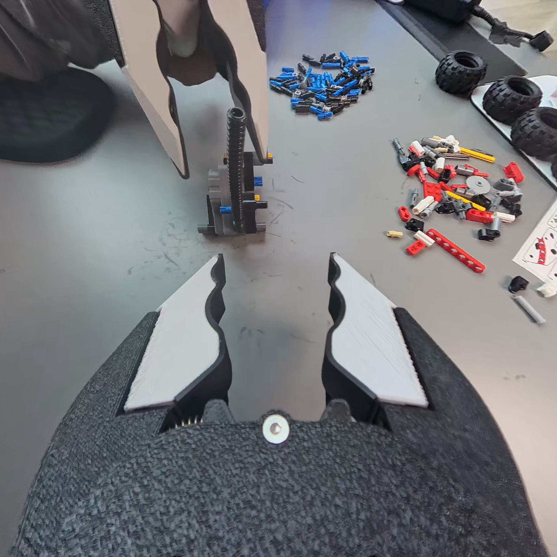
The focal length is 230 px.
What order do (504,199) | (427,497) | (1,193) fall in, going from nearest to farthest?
(427,497) → (1,193) → (504,199)

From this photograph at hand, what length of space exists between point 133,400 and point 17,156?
0.297 metres

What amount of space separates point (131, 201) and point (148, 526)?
0.235m

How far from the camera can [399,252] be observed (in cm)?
20.8

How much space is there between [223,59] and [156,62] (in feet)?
0.170

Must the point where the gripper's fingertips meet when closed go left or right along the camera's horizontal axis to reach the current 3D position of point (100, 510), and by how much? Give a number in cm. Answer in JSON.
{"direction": "left", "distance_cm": 3.1}

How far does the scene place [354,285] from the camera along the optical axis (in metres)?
0.105

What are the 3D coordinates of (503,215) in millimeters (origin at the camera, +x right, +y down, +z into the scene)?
(213, -60, 221)

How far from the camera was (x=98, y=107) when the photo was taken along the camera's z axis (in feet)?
0.788

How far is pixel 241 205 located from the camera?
0.494 feet

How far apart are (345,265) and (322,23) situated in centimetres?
45.0

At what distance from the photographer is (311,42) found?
33.3cm

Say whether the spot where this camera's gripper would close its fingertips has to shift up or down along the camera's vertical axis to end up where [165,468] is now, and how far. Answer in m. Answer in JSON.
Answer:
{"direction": "down", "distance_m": 0.052}

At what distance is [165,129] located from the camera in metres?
0.150

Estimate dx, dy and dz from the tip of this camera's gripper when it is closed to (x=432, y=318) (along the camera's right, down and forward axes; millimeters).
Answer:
(122, 46, 33)

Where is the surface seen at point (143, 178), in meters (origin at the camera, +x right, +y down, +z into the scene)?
(-0.130, -0.096, 0.224)

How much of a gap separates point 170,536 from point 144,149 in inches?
11.43

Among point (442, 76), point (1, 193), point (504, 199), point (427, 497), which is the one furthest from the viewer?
point (442, 76)

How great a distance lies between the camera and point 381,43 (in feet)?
1.122

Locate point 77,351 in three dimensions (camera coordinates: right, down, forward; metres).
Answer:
(-0.139, 0.051, 0.162)

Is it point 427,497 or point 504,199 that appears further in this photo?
point 504,199

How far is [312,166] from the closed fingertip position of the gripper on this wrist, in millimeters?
140

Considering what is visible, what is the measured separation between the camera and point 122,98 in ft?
0.874

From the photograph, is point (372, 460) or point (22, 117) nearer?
point (372, 460)

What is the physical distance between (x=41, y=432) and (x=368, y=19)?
622 millimetres

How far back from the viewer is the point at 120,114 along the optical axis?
256mm
